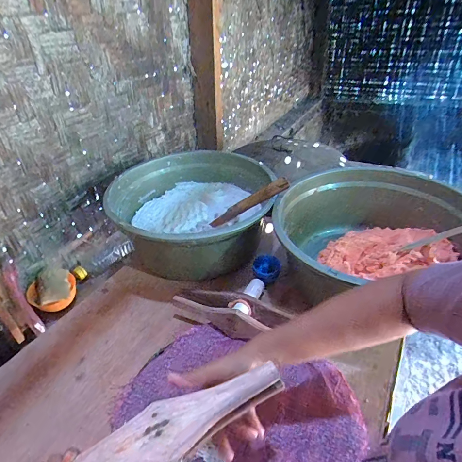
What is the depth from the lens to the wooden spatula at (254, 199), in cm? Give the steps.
Edges: (210, 225), (287, 180)
Real size parallel to the image plane ≈ 21.1 cm
Size in the image = √((287 − 210)² + (225 − 180)²) = 89 px
Focal length ≈ 320 px
Distance from the camera = focal length × real size ÷ size in the image = 320 × 21.1 ÷ 89 = 75.9 cm
